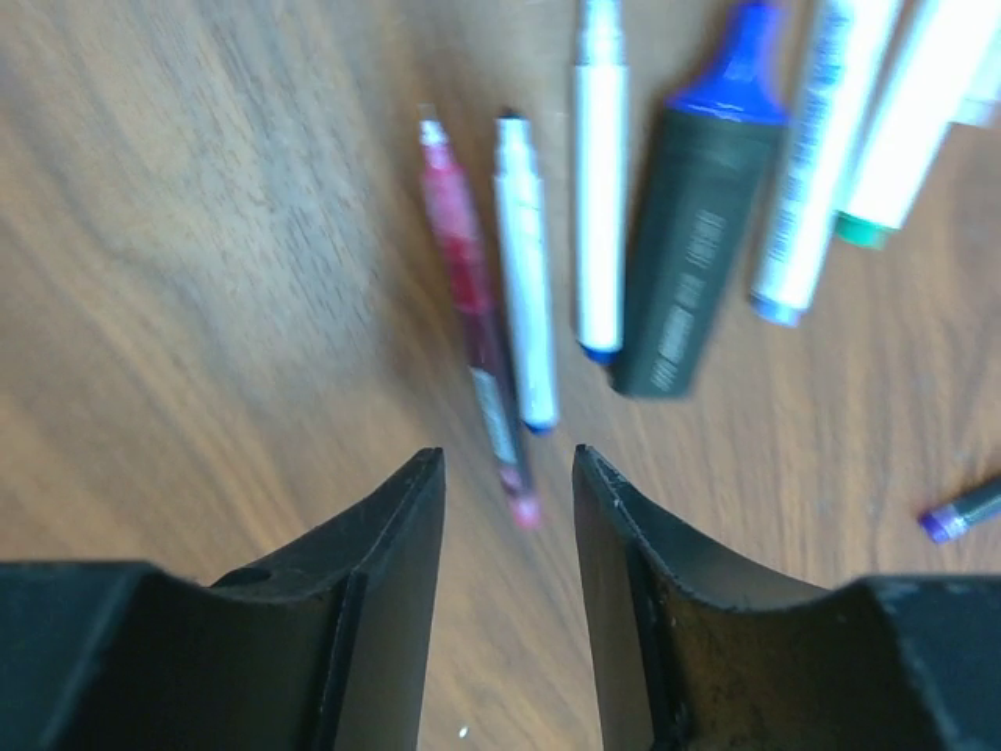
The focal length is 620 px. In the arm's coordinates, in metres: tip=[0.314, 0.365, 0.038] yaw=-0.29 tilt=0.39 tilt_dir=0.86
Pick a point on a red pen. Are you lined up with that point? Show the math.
Red pen: at (446, 191)
Spot straight below the gripper: (492, 403)
Offset right in the picture ≈ -0.010 m
Offset up in the picture ≈ 0.058 m
Picture right, in the arm's axes = (cos(yaw), sin(yaw)) = (cos(-0.29), sin(-0.29)) = (0.958, -0.286)
Picture up, in the arm's axes = (-sin(yaw), cos(yaw)) = (0.286, 0.958)
Move = offset right × picture right + offset up × picture up = -0.010 × (0.958, -0.286) + 0.058 × (0.286, 0.958) = (0.007, 0.058) m
Goal = tip + move = (0.314, 0.365) + (0.007, 0.058) = (0.321, 0.423) m
Distance to move = √(0.007² + 0.058²) = 0.058 m
Lined up (within 0.02 m)? 0.058 ≥ 0.02, so no
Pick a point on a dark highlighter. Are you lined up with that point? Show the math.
Dark highlighter: at (724, 125)
Spot straight below the gripper: (492, 403)
Offset right in the picture ≈ 0.048 m
Offset up in the picture ≈ 0.074 m
Picture right, in the arm's axes = (cos(yaw), sin(yaw)) = (cos(-0.29), sin(-0.29)) = (0.958, -0.286)
Picture up, in the arm's axes = (-sin(yaw), cos(yaw)) = (0.286, 0.958)
Move = offset right × picture right + offset up × picture up = 0.048 × (0.958, -0.286) + 0.074 × (0.286, 0.958) = (0.067, 0.057) m
Goal = tip + move = (0.314, 0.365) + (0.067, 0.057) = (0.381, 0.422) m
Distance to move = √(0.067² + 0.057²) = 0.088 m
Lined up (within 0.02 m)? 0.088 ≥ 0.02, so no
